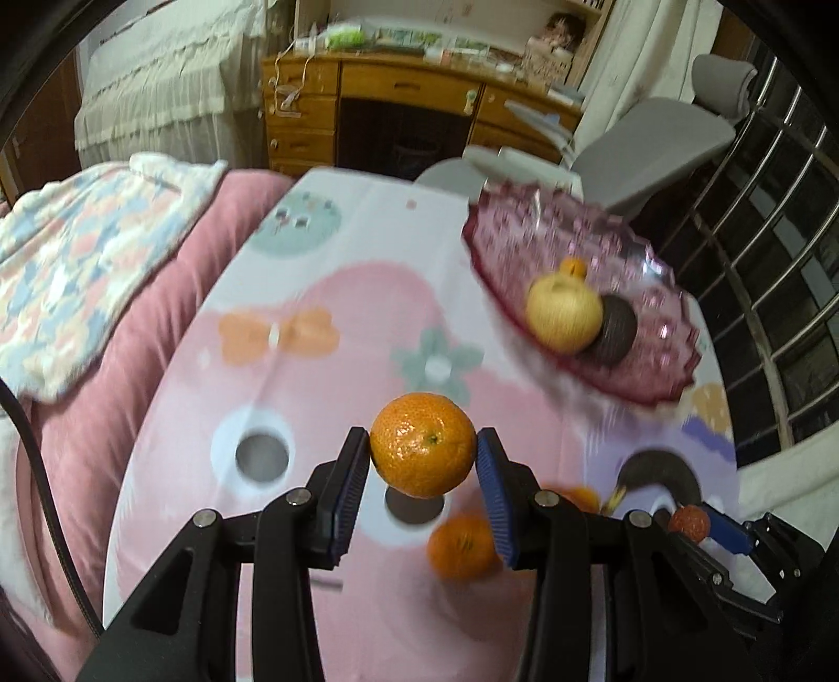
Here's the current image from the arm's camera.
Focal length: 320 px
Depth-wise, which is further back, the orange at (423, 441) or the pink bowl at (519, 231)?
The pink bowl is the more distant one.
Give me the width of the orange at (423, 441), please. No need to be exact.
roughly 4 cm
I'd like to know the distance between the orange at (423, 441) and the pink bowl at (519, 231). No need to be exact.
Approximately 29 cm.
